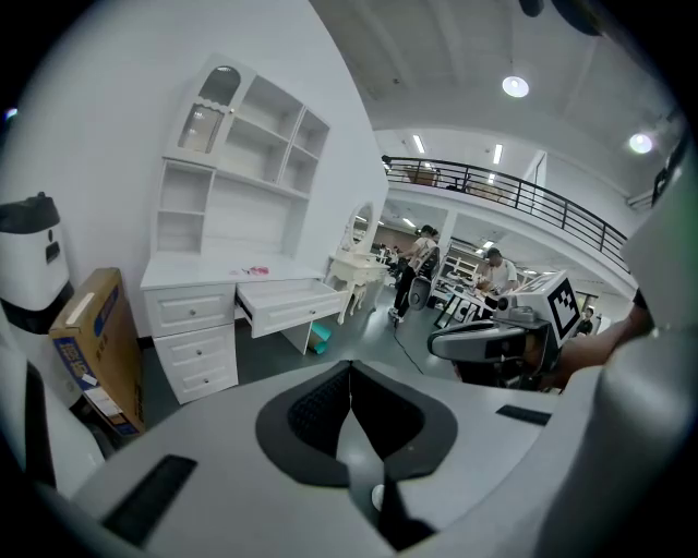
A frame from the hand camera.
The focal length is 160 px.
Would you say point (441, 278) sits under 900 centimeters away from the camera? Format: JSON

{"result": true}

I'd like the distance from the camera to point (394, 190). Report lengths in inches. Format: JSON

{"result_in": 167.8}

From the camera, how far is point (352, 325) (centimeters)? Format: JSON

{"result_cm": 212.3}

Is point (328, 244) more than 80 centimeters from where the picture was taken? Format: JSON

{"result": true}

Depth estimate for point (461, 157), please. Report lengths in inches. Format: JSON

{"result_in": 147.3}

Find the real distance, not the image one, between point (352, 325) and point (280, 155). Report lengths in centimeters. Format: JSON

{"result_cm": 195.1}

